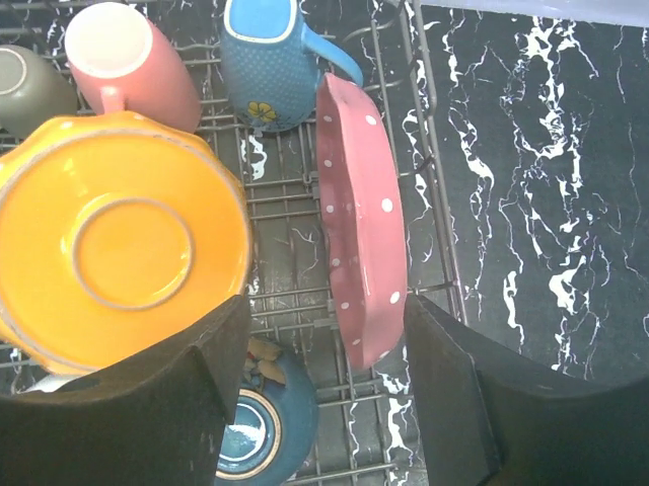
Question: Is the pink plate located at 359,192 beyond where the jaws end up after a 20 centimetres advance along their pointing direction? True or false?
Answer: false

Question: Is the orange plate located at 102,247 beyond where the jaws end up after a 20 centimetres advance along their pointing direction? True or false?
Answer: false

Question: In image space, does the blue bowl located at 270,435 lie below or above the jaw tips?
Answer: The blue bowl located at 270,435 appears below the jaw tips in the picture.

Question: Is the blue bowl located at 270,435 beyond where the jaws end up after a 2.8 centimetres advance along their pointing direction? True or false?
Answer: false

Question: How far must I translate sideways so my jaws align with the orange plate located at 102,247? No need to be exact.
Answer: Centering the tool tip on the orange plate located at 102,247 calls for a sideways translation of 15 centimetres to the left.

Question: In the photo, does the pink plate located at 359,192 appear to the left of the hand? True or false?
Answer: false

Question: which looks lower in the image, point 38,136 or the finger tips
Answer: The finger tips are lower in the image.

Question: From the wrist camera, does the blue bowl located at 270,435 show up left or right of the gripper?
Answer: The lateral correction needed for the blue bowl located at 270,435 is to the left.

